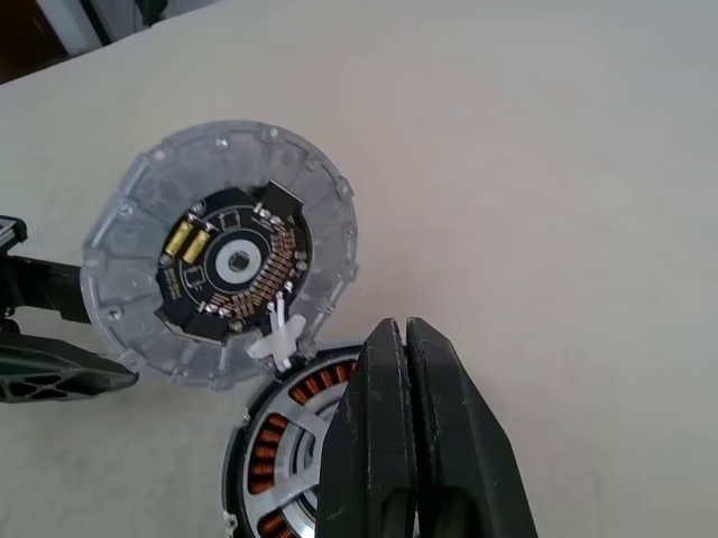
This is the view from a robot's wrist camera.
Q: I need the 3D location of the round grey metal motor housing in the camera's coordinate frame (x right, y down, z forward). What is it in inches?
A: [-1.7, -1.2, 5.0]
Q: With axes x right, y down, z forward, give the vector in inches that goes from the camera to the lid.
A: [-1.7, 0.0, 5.6]
